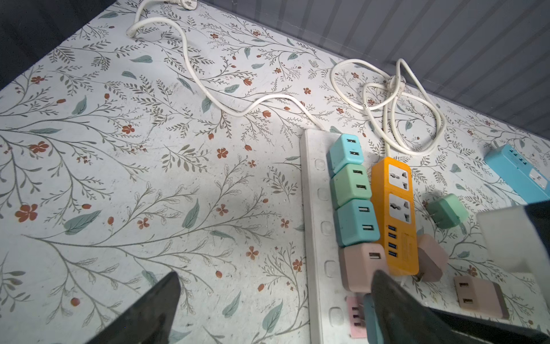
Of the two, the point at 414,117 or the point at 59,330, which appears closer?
the point at 59,330

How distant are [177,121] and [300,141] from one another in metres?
0.19

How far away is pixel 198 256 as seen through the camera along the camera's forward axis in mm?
218

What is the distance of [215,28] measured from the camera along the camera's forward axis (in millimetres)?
398

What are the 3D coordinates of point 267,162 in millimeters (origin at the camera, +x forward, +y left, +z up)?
(291, 11, 13)

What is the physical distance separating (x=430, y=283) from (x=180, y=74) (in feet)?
1.60

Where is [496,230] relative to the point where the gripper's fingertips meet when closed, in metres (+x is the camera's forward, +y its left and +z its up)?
(0.002, -0.112, 0.023)

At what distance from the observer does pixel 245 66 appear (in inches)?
14.59

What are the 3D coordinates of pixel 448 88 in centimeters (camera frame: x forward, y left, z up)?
(51.2, -46.2, 20.7)

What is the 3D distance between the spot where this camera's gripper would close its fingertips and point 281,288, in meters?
0.15

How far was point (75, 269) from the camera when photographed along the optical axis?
0.19 m

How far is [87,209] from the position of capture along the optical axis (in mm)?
213

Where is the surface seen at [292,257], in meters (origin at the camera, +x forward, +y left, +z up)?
(0.240, -0.022, -0.100)

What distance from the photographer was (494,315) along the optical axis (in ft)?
0.81

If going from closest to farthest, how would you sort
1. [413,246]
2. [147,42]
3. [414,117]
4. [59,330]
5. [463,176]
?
[59,330] → [413,246] → [147,42] → [463,176] → [414,117]

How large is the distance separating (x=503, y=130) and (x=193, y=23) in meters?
0.77

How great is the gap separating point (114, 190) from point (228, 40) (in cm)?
33.1

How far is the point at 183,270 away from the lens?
209 mm

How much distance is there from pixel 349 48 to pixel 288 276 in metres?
0.51

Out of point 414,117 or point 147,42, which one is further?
point 414,117

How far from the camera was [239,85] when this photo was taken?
34.5 cm

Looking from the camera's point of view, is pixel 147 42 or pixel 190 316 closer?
pixel 190 316

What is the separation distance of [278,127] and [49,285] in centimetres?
31.1

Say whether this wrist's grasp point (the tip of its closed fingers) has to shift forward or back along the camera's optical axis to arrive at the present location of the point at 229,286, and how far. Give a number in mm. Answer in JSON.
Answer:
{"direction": "forward", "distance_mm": 117}

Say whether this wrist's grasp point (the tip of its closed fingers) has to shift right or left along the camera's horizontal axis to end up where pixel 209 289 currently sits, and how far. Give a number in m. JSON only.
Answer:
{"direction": "left", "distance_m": 0.071}

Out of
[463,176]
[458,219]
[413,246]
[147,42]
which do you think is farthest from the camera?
[463,176]

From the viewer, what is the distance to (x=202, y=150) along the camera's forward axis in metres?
0.28
